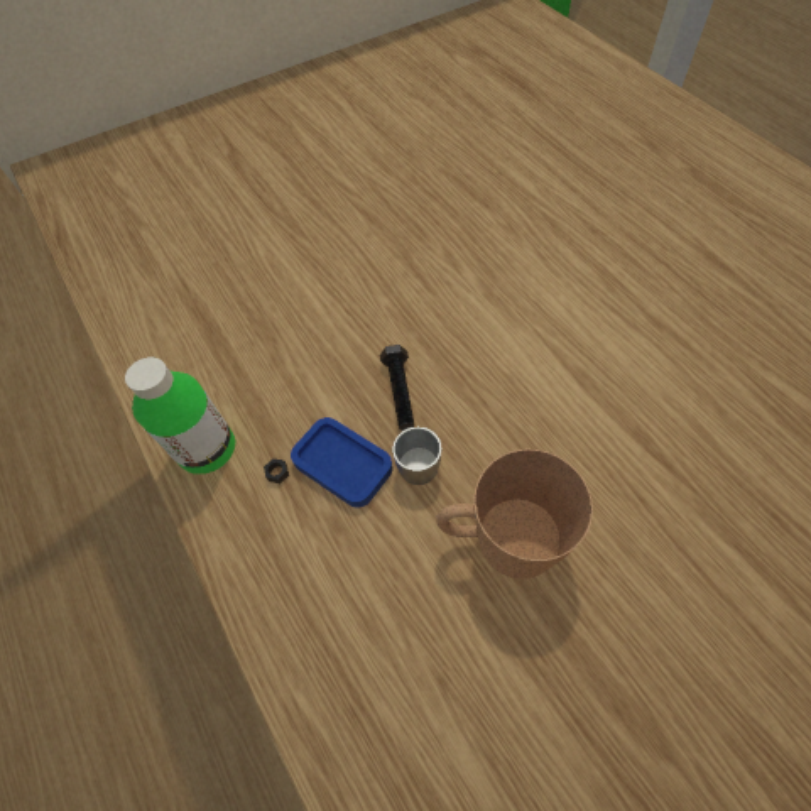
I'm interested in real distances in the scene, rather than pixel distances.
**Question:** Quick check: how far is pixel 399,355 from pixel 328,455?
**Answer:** 123 mm.

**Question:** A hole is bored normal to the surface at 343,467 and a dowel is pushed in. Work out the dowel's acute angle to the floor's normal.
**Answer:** 0 deg.

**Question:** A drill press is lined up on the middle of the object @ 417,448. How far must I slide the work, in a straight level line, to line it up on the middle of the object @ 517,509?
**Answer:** 111 mm.

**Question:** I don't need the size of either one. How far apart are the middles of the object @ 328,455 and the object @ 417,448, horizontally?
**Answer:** 71 mm.

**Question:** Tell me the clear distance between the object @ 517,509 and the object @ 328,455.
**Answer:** 73 mm.

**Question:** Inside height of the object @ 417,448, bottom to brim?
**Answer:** 34 mm.

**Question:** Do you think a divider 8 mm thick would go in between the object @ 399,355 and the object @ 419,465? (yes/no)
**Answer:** Yes.

